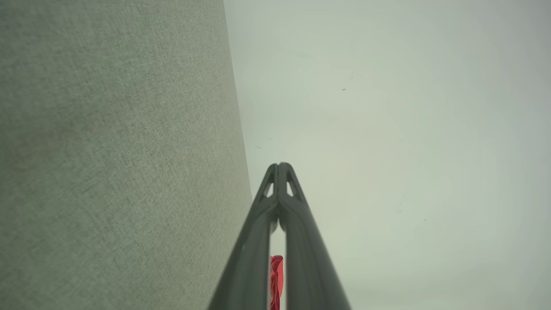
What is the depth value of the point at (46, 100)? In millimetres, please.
107 mm
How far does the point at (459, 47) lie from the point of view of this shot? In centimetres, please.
41.7 cm
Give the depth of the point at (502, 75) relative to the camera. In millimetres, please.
426 mm
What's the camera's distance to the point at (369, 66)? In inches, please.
18.0 in
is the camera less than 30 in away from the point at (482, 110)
Yes
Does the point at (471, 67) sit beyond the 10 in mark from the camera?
Yes
